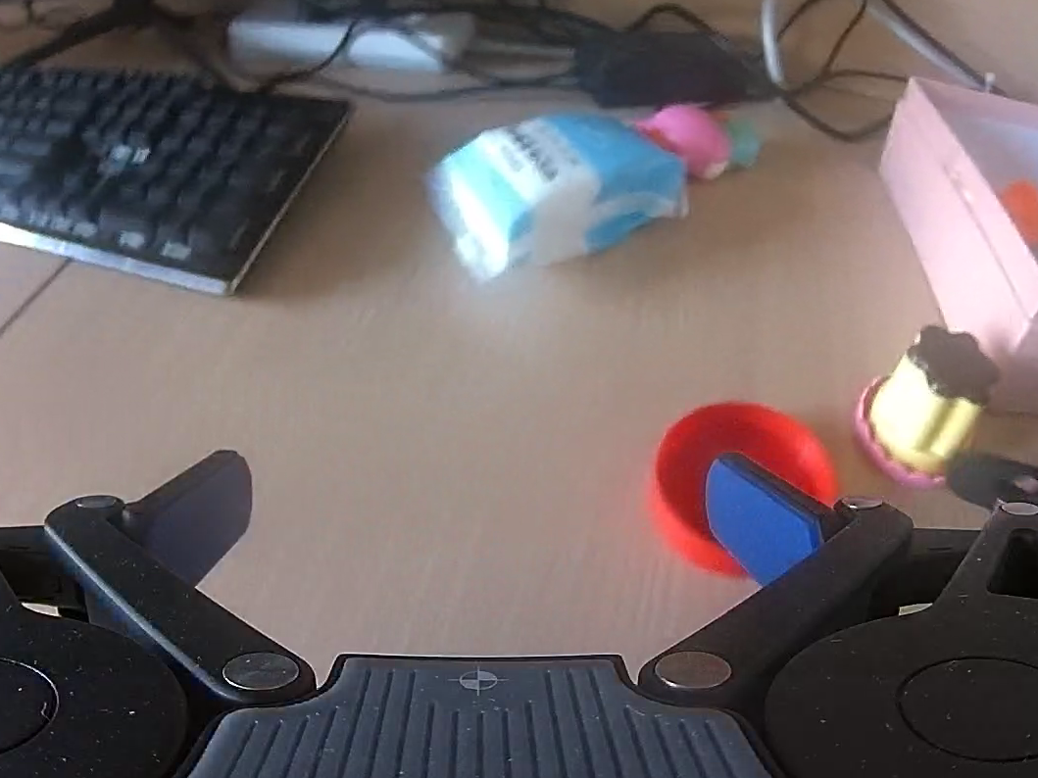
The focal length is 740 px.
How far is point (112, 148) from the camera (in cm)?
34.2
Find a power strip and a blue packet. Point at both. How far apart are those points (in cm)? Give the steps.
Power strip: at (269, 33), depth: about 49.6 cm
Blue packet: at (552, 188), depth: about 29.9 cm
Difference across the image: about 23.0 cm
Depth difference = 49.6 - 29.9 = 19.7 cm
Total distance = sqrt(difference across the image^2 + depth difference^2) = sqrt(23.0^2 + 19.7^2) = 30.3 cm
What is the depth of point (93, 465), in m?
0.236
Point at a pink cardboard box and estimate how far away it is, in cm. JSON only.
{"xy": [955, 144], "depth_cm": 29.2}
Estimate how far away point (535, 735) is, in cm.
5.3
